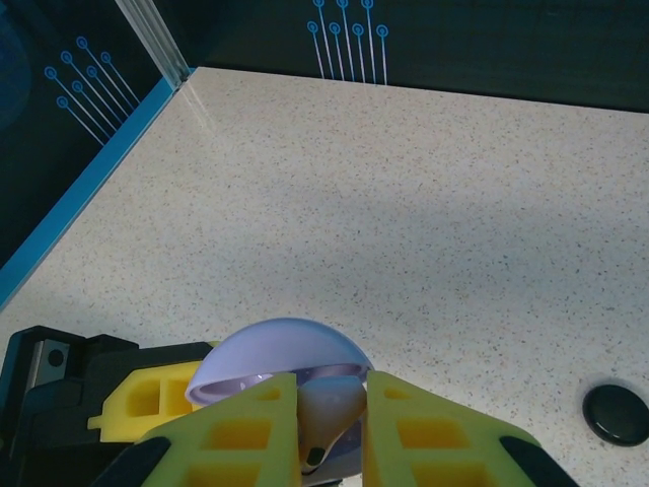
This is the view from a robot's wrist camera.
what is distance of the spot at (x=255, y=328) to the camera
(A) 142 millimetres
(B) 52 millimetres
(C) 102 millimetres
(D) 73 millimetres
(C) 102 millimetres
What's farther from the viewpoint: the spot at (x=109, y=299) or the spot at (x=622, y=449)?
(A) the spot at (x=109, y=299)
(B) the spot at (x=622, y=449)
(A) the spot at (x=109, y=299)
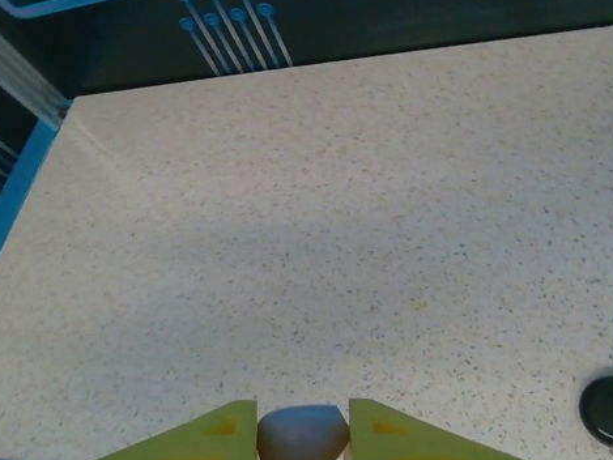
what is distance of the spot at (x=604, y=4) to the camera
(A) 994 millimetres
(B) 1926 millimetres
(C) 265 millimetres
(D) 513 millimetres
(D) 513 millimetres
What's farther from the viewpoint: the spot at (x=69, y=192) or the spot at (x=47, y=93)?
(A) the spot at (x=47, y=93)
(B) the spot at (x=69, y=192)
(A) the spot at (x=47, y=93)
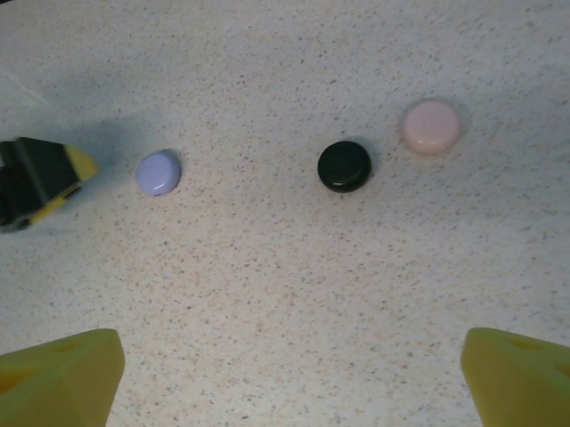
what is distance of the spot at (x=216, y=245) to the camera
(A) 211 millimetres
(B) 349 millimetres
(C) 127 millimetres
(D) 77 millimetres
(B) 349 millimetres
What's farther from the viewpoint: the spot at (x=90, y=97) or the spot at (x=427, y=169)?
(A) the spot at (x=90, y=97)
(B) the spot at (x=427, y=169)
(A) the spot at (x=90, y=97)
